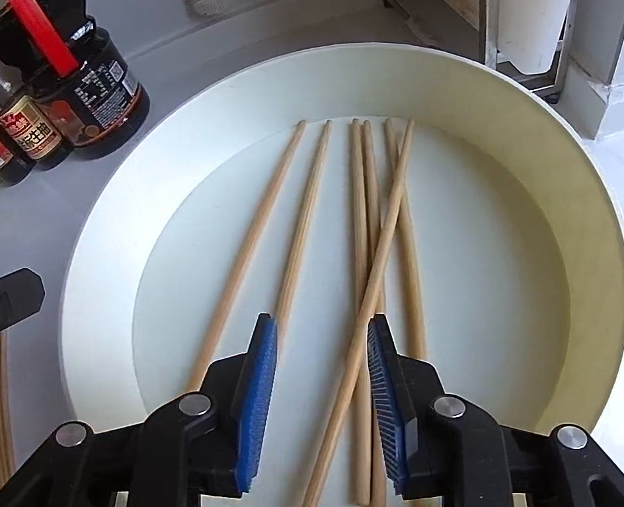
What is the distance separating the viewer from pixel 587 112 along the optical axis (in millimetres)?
247

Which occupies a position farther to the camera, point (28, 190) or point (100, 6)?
point (28, 190)

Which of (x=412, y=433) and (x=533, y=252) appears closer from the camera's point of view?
(x=412, y=433)

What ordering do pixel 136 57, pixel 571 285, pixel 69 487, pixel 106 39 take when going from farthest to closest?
pixel 136 57
pixel 106 39
pixel 571 285
pixel 69 487

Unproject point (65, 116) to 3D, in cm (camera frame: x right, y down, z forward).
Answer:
(-24.0, -13.0, 32.6)

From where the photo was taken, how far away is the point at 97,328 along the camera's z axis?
213 mm

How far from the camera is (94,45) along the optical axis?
0.306 meters

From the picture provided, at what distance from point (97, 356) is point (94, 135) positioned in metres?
0.251

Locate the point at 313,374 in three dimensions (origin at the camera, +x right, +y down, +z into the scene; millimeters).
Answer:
(1, 63, 204)

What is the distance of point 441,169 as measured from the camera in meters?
0.244

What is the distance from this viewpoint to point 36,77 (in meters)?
0.292

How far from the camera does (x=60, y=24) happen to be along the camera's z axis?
10.53 inches

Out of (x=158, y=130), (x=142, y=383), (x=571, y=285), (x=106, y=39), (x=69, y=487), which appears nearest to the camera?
(x=69, y=487)

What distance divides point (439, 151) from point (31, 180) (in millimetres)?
461

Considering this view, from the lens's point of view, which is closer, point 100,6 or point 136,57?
point 100,6

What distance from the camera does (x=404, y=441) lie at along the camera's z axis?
0.073 metres

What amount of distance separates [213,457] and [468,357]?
155 mm

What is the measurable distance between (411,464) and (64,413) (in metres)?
0.292

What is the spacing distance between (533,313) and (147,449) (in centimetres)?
19.2

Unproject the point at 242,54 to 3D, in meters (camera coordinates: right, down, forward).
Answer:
(-0.079, -0.220, 0.409)

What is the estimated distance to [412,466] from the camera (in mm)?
68

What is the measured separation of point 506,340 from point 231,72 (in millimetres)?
366

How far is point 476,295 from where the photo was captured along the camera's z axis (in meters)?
0.203
